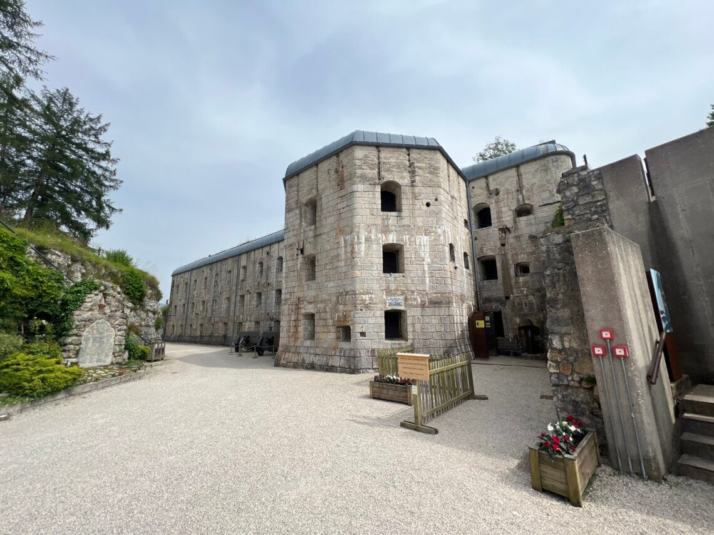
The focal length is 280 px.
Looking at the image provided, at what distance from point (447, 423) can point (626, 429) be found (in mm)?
2452

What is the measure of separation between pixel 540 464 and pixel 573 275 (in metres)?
2.38

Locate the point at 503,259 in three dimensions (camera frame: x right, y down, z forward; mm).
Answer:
(7269, -374, 13797)

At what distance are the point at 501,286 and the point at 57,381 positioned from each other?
1585cm

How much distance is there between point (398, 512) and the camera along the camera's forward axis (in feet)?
8.21

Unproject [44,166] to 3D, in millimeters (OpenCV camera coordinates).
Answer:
(-13876, -4509, 12336)

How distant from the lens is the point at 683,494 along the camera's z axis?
264 centimetres

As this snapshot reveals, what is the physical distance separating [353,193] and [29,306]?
32.9 feet

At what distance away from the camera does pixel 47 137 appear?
12.7m

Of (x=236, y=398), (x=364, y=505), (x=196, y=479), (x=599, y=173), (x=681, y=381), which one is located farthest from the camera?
(x=236, y=398)

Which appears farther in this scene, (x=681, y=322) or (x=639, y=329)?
(x=681, y=322)

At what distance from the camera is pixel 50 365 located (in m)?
6.51

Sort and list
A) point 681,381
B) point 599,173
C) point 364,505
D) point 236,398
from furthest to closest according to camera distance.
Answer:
point 236,398 → point 599,173 → point 681,381 → point 364,505

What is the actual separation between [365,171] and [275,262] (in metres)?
13.0

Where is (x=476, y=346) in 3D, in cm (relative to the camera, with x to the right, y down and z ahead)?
(509, 338, 1178)

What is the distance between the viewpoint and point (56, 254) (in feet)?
26.7

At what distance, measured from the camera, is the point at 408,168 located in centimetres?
1184

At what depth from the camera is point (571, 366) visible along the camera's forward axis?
3.65 metres

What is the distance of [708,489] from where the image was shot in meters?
2.72

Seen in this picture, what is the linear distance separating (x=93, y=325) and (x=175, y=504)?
8588 mm

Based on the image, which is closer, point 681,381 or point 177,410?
point 681,381

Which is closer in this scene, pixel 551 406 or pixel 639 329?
pixel 639 329

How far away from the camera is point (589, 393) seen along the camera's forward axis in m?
3.52
